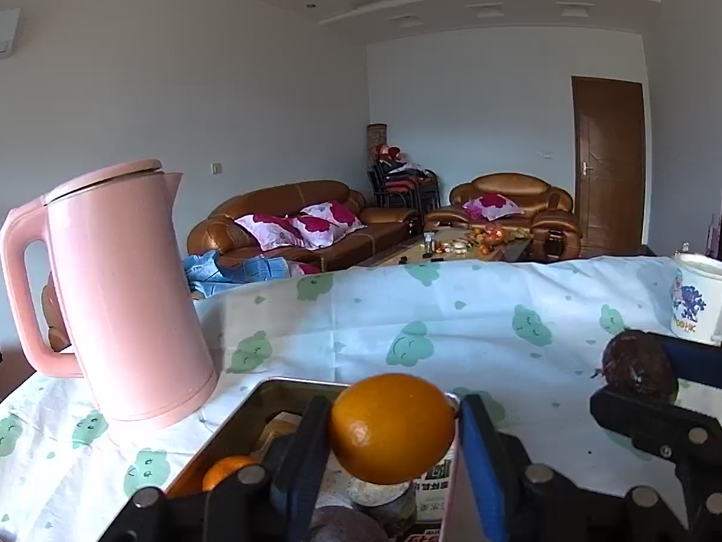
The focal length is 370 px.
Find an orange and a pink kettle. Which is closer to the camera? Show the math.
Orange: at (394, 422), depth ≈ 10.0 cm
Pink kettle: at (106, 228), depth ≈ 20.9 cm
Depths: 10.0 < 20.9
Closer: orange
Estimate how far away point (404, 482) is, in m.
0.101
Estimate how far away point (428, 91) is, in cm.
392.6
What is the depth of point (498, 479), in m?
0.076
